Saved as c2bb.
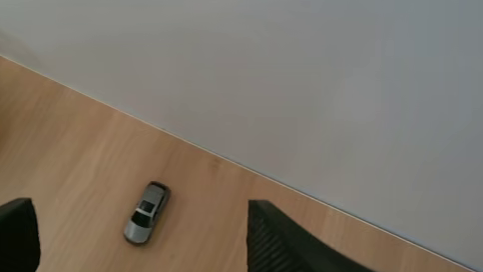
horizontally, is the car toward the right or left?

left

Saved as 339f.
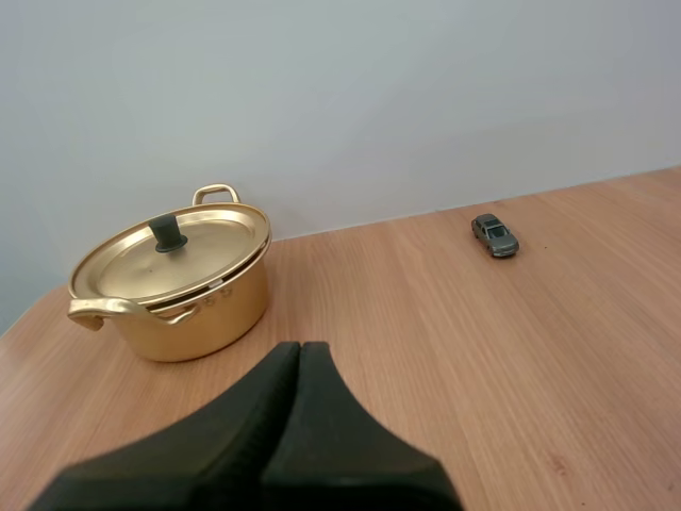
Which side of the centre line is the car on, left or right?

right

